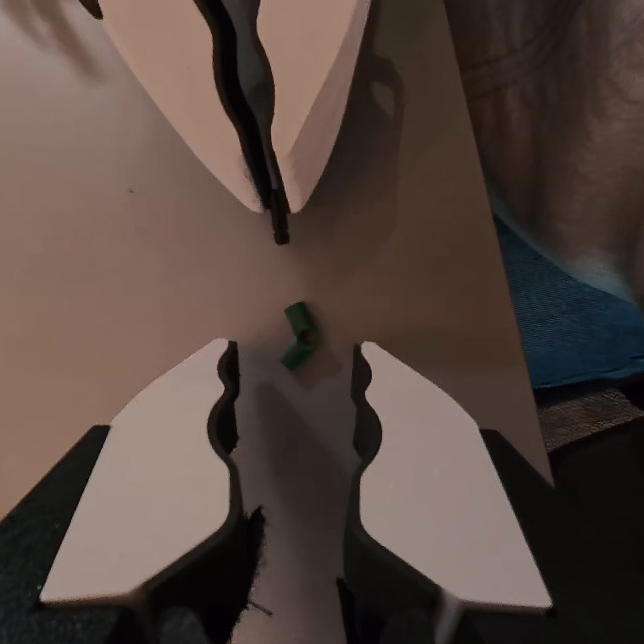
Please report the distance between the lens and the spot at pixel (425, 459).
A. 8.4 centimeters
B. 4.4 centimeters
A.
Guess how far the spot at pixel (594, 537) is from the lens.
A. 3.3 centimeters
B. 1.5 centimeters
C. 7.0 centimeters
C.
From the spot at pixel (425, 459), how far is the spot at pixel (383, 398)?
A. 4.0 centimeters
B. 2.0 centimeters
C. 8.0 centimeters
B.
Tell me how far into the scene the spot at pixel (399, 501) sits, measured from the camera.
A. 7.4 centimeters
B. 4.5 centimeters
A.
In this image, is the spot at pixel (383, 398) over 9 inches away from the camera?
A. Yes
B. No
B.
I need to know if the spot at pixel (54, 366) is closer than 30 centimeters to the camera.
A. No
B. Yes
B.
